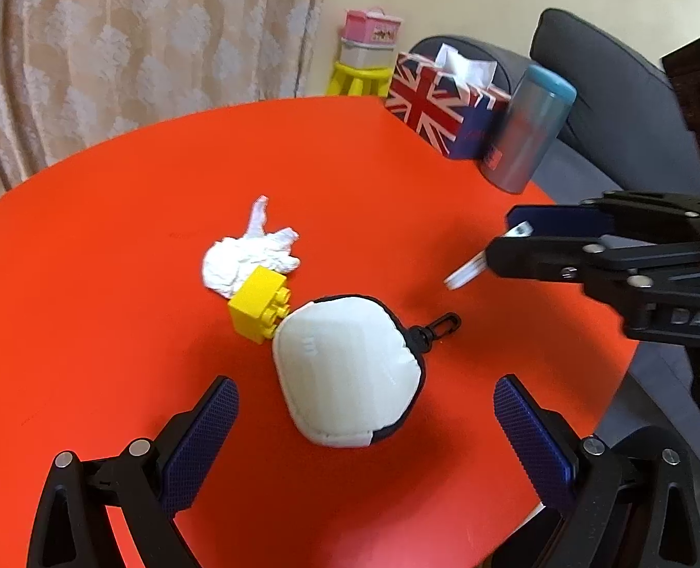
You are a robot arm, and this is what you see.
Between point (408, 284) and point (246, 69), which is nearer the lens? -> point (408, 284)
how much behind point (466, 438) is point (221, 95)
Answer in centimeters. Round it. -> 80
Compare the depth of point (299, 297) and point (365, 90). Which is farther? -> point (365, 90)
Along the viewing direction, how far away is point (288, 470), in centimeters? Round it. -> 14
